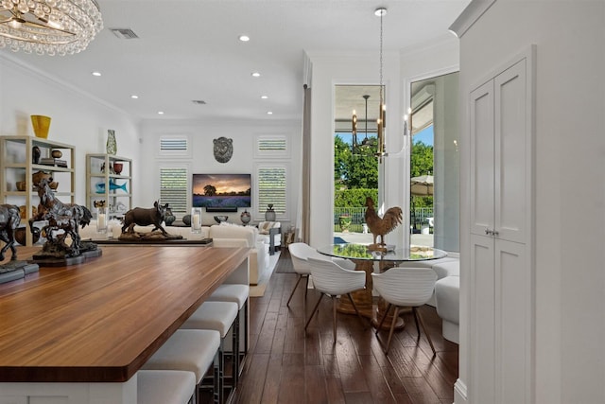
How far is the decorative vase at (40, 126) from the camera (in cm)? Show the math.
Endpoints: (41, 115), (41, 138)
Actual size ≈ 34.7 cm
Size in the image = 138 - 115 = 23 px
Focal length ≈ 350 px
Depth = focal length × actual size / size in the image = 350 × 34.7 / 23 = 528.0 cm
